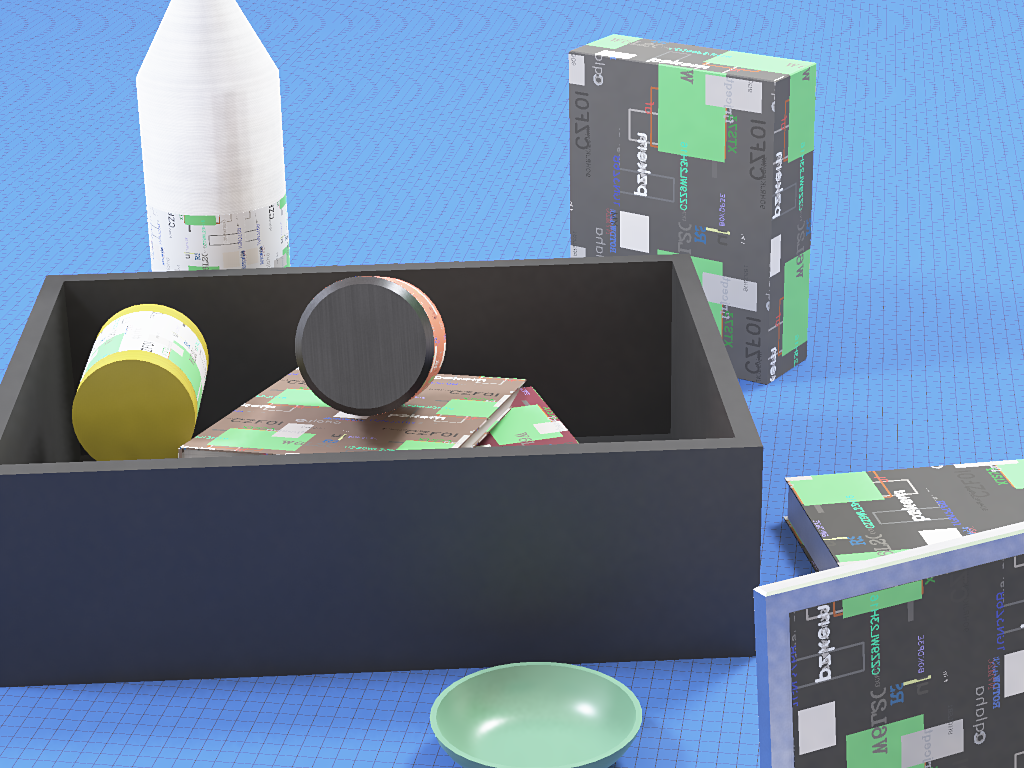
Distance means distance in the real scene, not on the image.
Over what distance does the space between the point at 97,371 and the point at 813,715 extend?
53.6 cm

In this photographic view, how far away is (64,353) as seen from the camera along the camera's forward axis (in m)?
1.375

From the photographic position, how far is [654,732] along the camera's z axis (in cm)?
110.9

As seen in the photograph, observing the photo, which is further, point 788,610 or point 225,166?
point 225,166

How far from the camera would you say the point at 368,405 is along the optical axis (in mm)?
1186

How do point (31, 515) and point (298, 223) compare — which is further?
point (298, 223)

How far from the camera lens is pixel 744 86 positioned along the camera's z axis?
1456 mm

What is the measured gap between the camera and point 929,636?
79.6cm

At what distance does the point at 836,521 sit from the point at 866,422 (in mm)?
208

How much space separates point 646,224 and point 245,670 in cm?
50.6

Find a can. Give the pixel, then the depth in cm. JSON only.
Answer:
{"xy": [369, 344], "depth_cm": 118.5}

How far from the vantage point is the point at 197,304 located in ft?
4.568

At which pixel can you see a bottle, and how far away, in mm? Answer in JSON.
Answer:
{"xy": [141, 385], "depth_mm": 1196}

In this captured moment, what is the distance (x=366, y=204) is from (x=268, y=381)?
52.0cm

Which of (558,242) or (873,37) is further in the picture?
(873,37)

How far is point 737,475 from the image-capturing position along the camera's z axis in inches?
44.77

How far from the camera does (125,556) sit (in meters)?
1.137

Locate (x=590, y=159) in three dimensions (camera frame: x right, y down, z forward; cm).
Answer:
(5.4, -15.4, 154.5)

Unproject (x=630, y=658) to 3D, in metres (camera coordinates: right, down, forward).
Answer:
(0.062, 0.143, 1.174)
